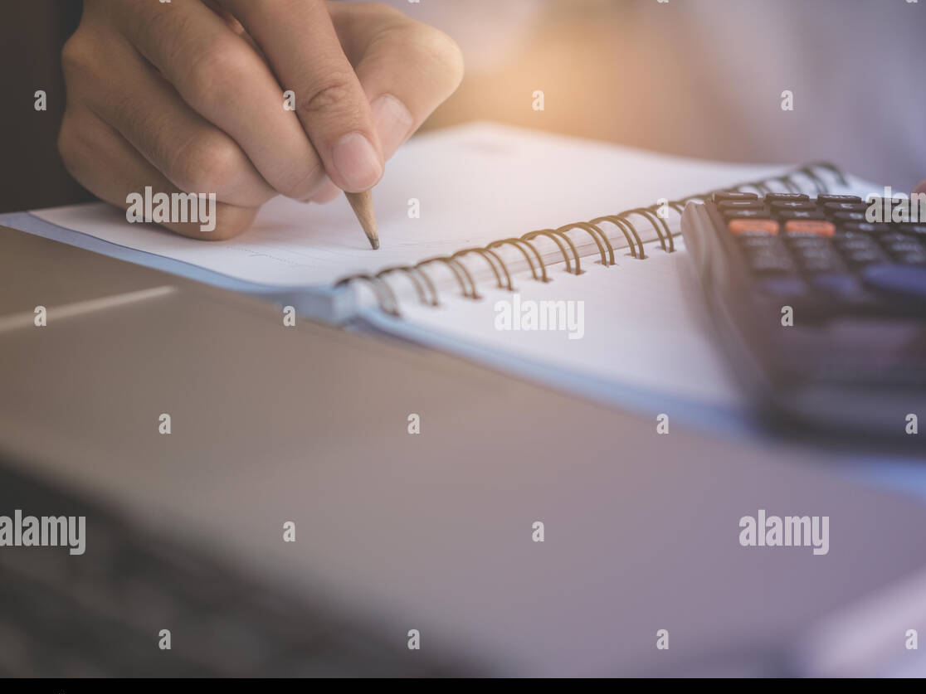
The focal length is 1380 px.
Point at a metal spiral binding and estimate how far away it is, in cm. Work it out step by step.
Location: (567, 243)
Endpoints: (338, 286), (842, 174)
Apparent size = sqrt((842 - 338)^2 + (286 - 174)^2) = 516 px
Actual size: about 13.5 cm
Distance from the camera = focal length * actual size / apparent size = 1380 * 13.5 / 516 = 36.1 cm
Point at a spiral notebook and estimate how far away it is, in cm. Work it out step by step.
Location: (489, 259)
Endpoints: (4, 220), (872, 188)
Apparent size = sqrt((872 - 4)^2 + (220 - 188)^2) = 869 px
Actual size: about 22.8 cm
Distance from the camera = focal length * actual size / apparent size = 1380 * 22.8 / 869 = 36.2 cm
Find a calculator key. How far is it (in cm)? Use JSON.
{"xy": [913, 281], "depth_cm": 30.7}
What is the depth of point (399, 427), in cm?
27.0
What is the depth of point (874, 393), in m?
0.27
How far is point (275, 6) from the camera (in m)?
0.38
